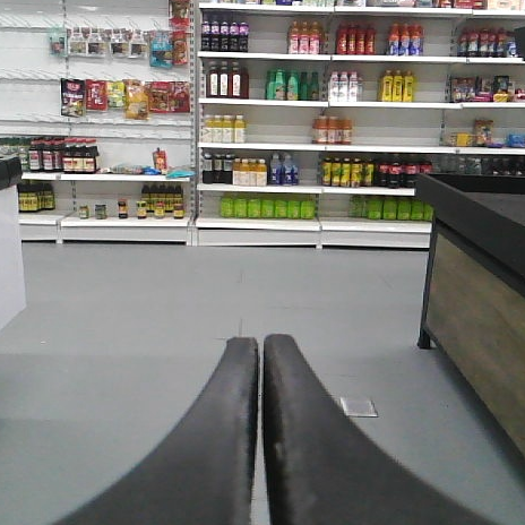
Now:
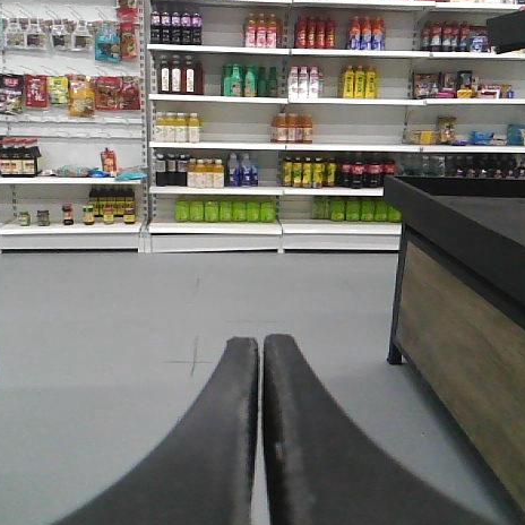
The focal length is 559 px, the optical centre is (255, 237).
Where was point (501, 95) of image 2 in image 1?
out of view
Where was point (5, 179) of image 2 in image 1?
[67, 175]
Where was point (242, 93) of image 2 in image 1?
[285, 97]
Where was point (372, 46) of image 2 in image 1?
[410, 52]
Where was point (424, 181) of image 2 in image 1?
[454, 178]
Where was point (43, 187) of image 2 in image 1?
[101, 183]
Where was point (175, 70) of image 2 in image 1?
[223, 76]
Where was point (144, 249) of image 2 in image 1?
[191, 242]
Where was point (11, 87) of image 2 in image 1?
[74, 91]
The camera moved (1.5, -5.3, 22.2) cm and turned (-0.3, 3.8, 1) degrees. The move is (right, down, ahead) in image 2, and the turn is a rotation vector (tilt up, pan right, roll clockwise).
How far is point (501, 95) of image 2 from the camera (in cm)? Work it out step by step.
Match in image 1: out of view, so can't triangulate
Depth ~ 372.1 cm
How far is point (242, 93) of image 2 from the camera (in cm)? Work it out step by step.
Match in image 1: (285, 97)
Lens distortion: small
With the camera's turn undone = (285, 97) rotated by (0.3, -3.8, -1) degrees = (245, 94)
Parallax in x = 245 - 242 = 3 px, too small to triangulate
Depth ~ 356.1 cm
